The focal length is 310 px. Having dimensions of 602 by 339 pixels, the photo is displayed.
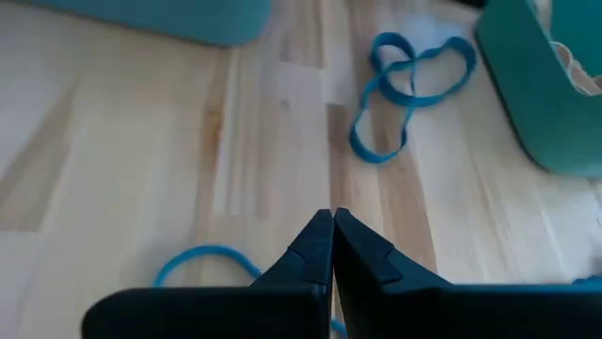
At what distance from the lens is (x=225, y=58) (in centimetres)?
26.8

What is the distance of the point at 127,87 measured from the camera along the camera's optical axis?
22.9 centimetres

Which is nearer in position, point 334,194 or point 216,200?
point 216,200

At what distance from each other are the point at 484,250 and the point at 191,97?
0.276m

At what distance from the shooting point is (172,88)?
24.0 centimetres

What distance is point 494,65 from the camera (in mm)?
365

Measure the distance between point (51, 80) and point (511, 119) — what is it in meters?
0.436

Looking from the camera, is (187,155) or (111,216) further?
(187,155)

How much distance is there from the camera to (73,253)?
17.5cm

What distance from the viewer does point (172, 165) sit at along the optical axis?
0.214 metres

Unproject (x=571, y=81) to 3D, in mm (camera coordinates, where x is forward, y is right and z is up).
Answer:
(271, 237, 79)

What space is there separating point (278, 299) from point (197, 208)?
0.186 metres

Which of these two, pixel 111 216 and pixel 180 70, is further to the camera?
pixel 180 70

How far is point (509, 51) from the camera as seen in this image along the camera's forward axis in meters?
0.340

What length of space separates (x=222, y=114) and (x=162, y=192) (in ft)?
0.253

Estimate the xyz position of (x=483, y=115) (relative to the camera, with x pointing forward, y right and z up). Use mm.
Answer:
(337, 195, 60)

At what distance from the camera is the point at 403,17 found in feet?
1.227

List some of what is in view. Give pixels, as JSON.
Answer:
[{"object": "blue band", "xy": [200, 258]}]
